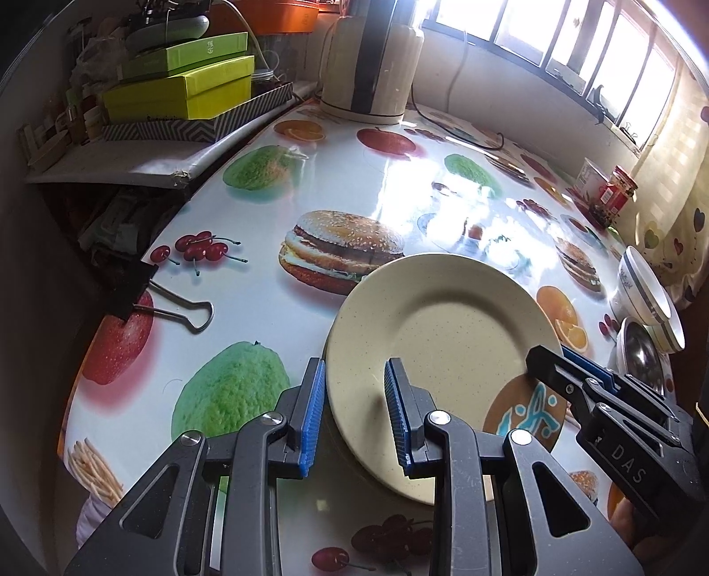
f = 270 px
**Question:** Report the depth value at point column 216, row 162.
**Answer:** ~0.287 metres.

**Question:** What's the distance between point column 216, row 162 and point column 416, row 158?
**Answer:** ~0.259 metres.

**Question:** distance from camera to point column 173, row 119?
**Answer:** ~0.255 metres.

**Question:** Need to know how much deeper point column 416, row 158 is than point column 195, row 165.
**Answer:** ~0.058 metres.

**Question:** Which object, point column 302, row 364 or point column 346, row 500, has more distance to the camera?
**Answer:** Point column 302, row 364.

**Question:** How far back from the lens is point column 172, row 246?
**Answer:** ~0.181 metres.

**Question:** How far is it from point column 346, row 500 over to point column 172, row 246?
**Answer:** ~0.216 metres.

